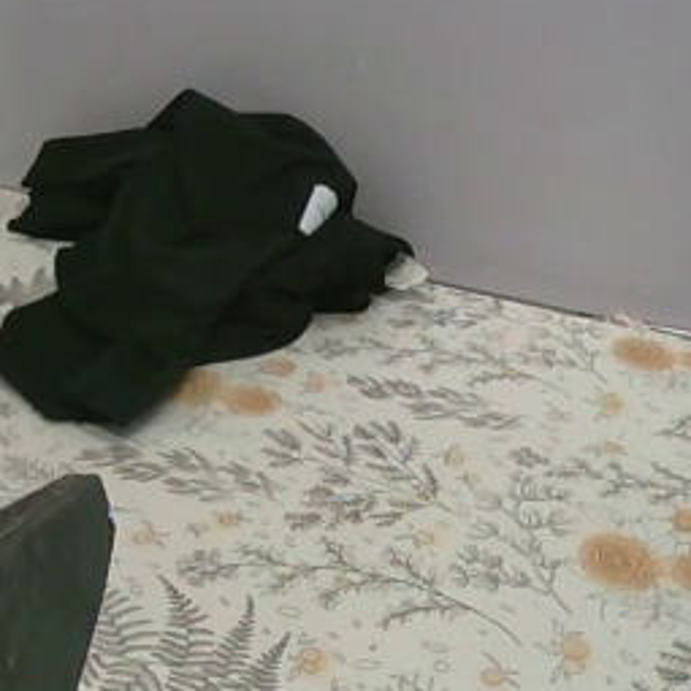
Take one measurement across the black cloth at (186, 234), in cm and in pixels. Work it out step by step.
Actual size ≈ 24.2 cm
Edge pixels: (3, 323), (340, 161)
Size in pixels = √((340 − 3)² + (323 − 161)²) = 374 px
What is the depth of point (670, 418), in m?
0.630
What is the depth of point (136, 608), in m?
0.468
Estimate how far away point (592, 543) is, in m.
0.533
